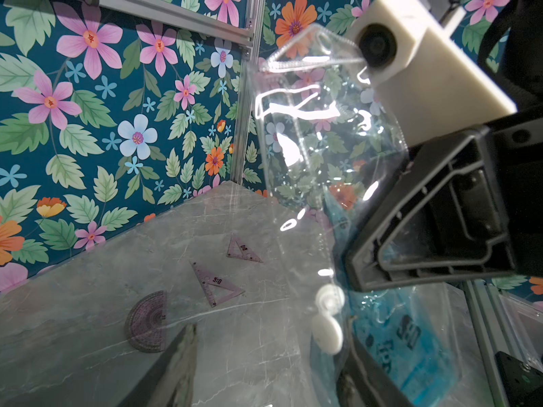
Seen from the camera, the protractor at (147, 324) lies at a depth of 35.2 cm.
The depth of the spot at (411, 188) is 9.9 cm.
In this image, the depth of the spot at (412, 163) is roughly 10.9 cm.
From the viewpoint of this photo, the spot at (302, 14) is 58.9 cm away.
